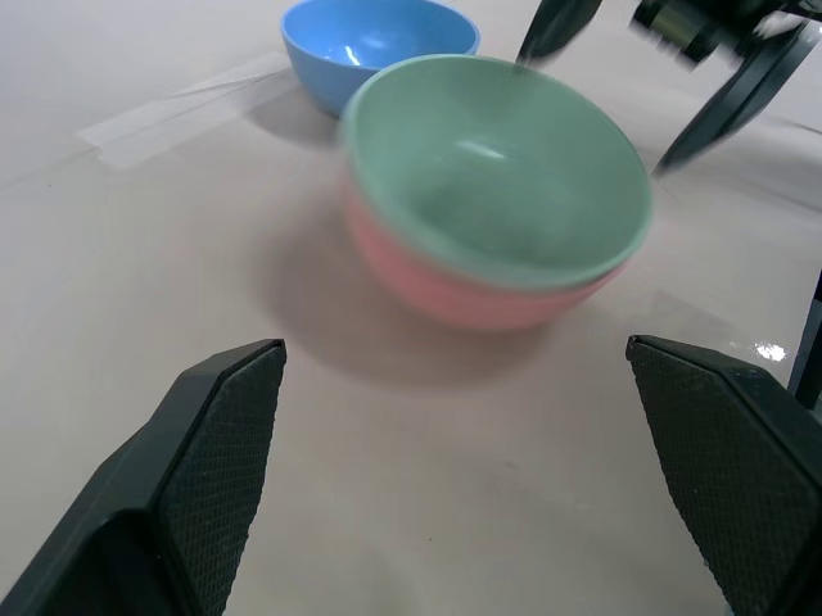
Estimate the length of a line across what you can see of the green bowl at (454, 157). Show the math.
Real size ≈ 13.8 cm
Edge pixels: (345, 119), (647, 225)
Apparent size = √((647 - 345)² + (225 - 119)²) = 320 px
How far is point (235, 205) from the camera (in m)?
0.284
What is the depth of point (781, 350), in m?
0.252
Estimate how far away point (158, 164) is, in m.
0.305
